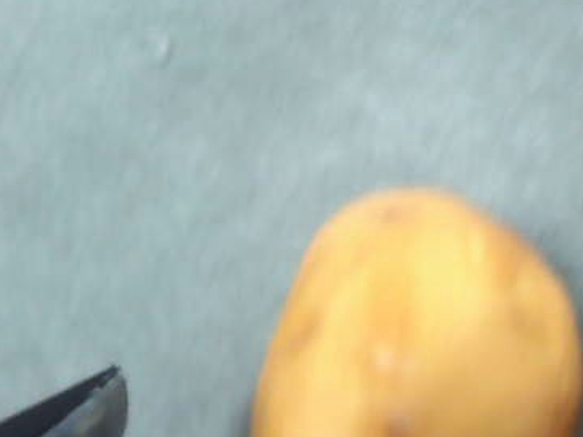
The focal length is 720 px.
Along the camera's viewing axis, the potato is 11.2 centimetres out.
